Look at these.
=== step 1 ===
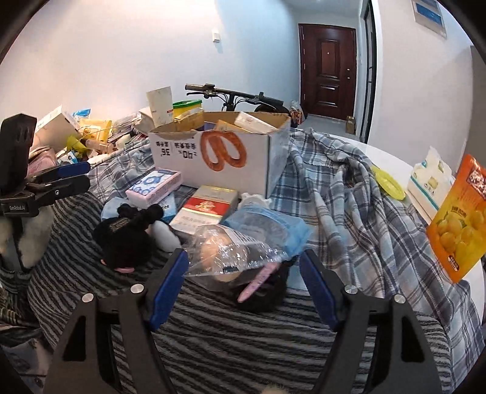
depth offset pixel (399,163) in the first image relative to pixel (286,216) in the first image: 18.1 centimeters
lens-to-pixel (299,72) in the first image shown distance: 307.5 centimeters
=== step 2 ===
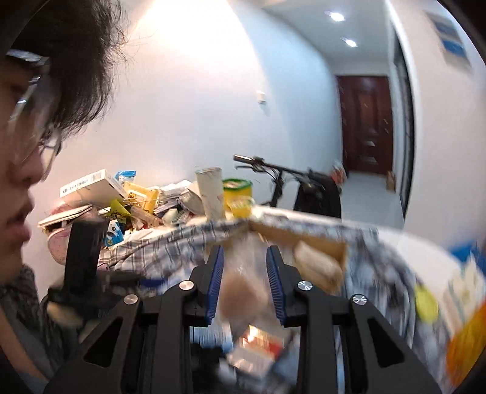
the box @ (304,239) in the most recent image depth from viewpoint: 31.3 centimeters
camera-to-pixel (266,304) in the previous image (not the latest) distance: 13.1 centimeters
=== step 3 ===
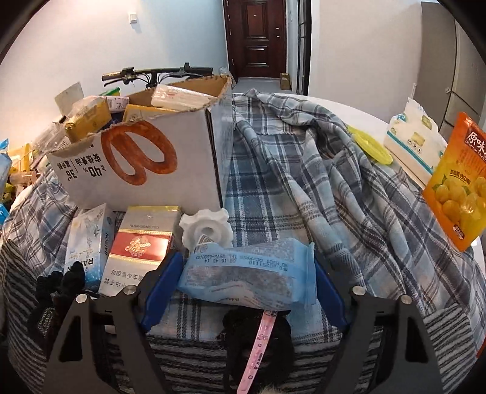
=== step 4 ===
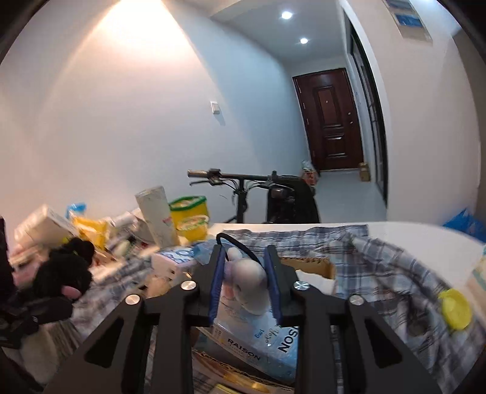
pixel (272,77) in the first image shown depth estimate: 208.0 centimeters
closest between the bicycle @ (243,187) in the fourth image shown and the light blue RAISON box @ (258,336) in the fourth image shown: the light blue RAISON box
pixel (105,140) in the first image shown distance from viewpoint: 52.8 centimeters
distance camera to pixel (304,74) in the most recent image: 310.9 centimeters
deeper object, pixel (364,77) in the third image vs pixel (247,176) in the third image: pixel (364,77) in the third image
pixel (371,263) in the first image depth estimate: 14.7 centimeters
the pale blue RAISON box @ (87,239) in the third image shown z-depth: 12.9 centimeters
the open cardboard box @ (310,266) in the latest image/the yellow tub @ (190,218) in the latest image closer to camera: the open cardboard box
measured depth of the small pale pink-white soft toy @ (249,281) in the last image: 10.0 centimeters
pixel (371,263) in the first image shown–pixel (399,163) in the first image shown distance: 38.8 centimeters
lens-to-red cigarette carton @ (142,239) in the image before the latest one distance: 13.1 centimeters
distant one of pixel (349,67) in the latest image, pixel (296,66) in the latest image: pixel (296,66) in the latest image
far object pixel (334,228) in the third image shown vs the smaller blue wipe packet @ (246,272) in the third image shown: pixel (334,228) in the third image shown
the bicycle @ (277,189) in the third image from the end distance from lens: 90.8 centimeters
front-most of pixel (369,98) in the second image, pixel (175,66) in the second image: pixel (175,66) in the second image
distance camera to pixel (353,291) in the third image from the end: 25.2 centimeters
